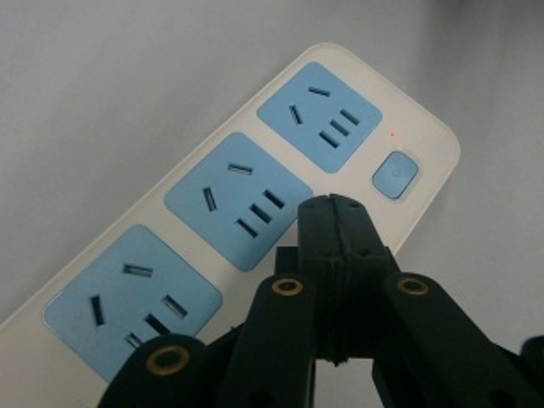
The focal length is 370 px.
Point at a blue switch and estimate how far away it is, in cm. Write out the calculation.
Location: (395, 174)
Edges: (383, 165), (409, 186)
Size in the image = √((409 − 383)² + (186 − 165)²) = 33 px
Physical size ≈ 1.1 cm
Distance from the camera = focal length × physical size ÷ size in the image = 370 × 1.1 ÷ 33 = 12.3 cm
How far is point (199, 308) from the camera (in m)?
0.100
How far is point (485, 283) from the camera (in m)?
0.149
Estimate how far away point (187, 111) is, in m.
0.153
